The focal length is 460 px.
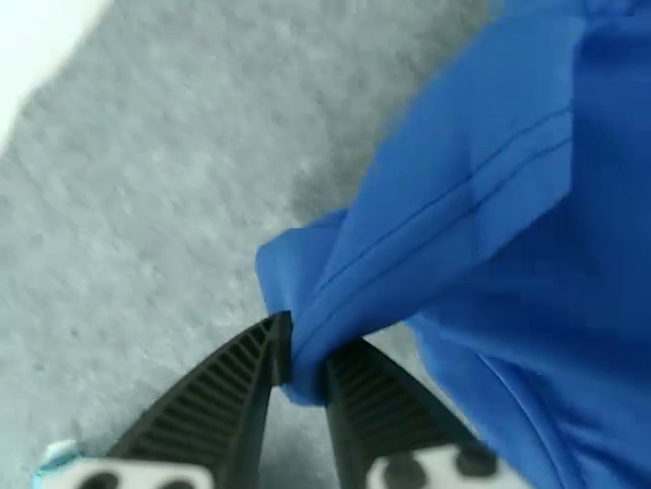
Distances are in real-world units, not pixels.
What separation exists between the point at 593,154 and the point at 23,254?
0.296m

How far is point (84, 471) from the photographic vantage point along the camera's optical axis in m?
0.072

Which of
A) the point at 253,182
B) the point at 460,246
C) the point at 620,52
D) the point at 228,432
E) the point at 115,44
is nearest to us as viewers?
the point at 228,432

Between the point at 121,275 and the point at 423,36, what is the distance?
0.617 feet

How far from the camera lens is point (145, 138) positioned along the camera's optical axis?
239mm

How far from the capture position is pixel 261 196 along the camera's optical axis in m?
0.213

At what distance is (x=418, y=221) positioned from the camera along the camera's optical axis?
0.111 metres

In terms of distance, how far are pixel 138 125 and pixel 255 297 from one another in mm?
112

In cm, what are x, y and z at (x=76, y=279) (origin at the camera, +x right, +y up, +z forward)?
(-13.8, -1.9, 25.7)

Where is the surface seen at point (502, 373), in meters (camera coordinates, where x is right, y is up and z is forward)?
(0.064, -0.045, 0.164)

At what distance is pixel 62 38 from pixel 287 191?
0.562ft

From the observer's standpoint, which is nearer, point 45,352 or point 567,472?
point 567,472

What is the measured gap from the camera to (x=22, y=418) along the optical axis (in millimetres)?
275

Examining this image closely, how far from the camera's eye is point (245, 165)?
0.711ft

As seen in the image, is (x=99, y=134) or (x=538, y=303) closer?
(x=538, y=303)

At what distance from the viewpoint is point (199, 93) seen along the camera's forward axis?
0.744 feet

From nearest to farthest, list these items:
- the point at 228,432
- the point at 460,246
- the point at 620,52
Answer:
the point at 228,432 → the point at 460,246 → the point at 620,52

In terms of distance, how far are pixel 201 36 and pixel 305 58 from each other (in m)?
0.059

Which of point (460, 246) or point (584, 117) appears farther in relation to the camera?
point (584, 117)

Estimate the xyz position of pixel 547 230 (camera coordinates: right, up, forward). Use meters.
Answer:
(0.076, 0.005, 0.157)

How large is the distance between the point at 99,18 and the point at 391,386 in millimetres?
258

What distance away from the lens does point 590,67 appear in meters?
0.149

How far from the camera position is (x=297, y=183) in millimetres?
207
